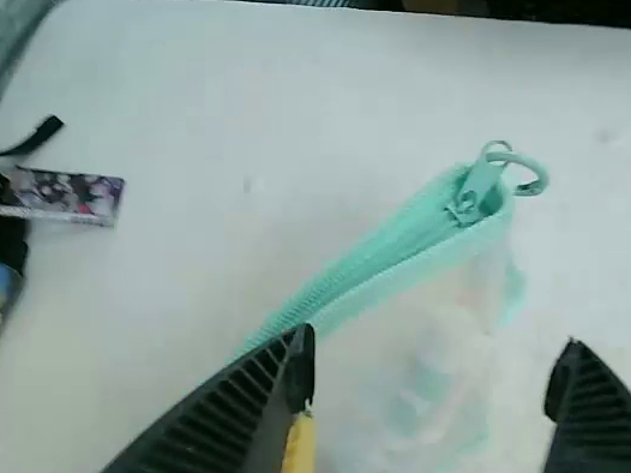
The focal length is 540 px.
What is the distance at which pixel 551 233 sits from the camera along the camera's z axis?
363 millimetres

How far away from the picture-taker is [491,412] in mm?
325

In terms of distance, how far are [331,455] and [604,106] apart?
12.52 inches

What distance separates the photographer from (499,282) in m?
0.356

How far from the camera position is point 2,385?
18.61 inches

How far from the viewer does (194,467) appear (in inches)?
3.31

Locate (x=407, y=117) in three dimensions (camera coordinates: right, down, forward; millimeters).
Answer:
(77, -100, 452)

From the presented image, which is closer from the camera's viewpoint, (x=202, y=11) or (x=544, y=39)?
(x=544, y=39)

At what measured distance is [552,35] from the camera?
17.27 inches

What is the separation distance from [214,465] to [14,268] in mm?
486

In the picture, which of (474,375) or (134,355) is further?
(134,355)

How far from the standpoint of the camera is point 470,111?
17.03 inches

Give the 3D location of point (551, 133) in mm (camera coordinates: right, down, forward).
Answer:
(177, -77, 398)

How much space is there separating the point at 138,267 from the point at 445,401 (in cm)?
28.5

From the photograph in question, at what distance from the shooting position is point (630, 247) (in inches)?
13.40

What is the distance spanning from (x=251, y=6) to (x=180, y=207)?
240mm

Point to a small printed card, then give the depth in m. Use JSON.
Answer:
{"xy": [61, 192], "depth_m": 0.516}
